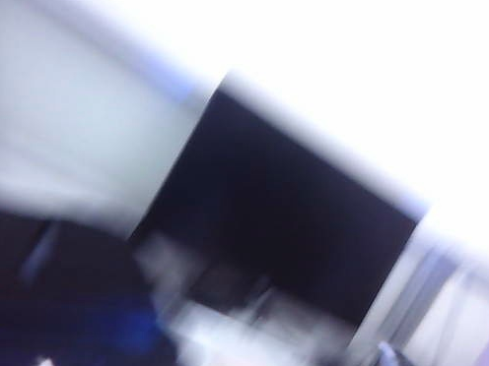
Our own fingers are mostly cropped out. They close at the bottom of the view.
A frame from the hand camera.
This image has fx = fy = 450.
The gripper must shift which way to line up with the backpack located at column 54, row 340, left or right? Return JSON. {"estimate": "left"}
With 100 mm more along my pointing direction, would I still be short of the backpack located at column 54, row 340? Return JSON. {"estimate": true}
